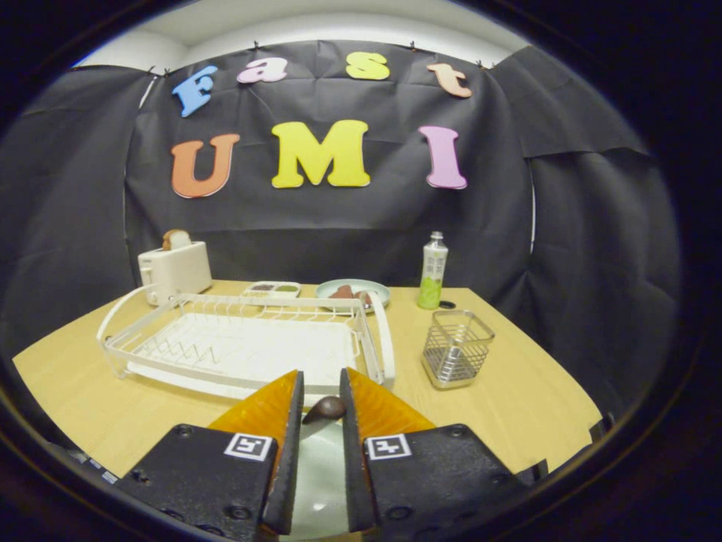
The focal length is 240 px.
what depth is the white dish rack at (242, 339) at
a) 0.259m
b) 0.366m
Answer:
b
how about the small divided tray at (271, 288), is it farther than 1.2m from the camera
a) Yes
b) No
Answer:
b
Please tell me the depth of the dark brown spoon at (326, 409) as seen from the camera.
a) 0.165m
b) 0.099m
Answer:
b
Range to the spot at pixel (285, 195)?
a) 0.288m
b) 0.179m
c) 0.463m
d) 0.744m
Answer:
d
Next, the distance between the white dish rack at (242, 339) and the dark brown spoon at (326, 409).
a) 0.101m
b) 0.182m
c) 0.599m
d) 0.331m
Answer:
d
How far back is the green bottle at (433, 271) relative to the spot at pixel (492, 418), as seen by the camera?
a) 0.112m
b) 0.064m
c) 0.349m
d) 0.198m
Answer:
c
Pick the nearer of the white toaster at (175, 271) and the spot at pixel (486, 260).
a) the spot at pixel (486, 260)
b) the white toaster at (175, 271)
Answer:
b
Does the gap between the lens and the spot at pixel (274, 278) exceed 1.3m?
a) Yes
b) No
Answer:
b
